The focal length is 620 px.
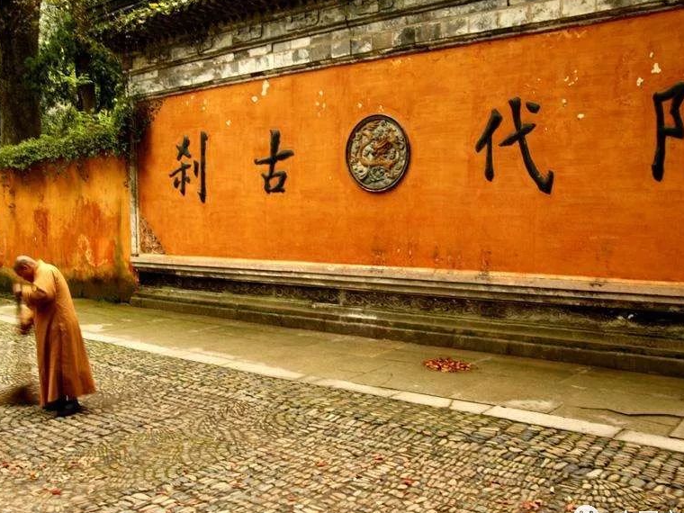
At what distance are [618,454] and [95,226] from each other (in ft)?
34.7

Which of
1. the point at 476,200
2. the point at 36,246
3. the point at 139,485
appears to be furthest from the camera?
the point at 36,246

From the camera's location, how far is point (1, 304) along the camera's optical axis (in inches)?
494

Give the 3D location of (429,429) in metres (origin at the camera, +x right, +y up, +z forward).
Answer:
(0.69, -1.36, 4.91)

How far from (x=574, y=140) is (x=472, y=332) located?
2487 mm

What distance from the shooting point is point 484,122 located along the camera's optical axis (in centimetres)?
758

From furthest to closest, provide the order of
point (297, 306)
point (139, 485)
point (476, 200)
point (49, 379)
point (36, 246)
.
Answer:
point (36, 246) → point (297, 306) → point (476, 200) → point (49, 379) → point (139, 485)

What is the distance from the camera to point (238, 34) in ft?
32.6

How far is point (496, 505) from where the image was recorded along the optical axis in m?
3.66

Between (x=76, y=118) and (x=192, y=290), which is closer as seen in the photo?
(x=192, y=290)

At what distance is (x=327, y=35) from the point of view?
8913 mm

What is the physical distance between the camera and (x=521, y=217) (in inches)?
289

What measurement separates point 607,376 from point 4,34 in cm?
1557

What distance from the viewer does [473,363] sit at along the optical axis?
6959 millimetres

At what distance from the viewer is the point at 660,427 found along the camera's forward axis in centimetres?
483

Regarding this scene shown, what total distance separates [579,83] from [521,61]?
73 cm

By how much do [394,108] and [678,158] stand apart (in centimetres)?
344

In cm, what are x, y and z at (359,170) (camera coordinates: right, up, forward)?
(24, 119, 864)

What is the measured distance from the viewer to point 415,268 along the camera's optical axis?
817 centimetres

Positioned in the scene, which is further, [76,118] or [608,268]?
[76,118]

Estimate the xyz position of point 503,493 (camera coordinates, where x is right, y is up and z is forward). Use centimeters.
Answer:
(98, -144, 381)

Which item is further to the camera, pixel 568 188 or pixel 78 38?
pixel 78 38

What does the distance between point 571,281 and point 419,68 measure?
329cm
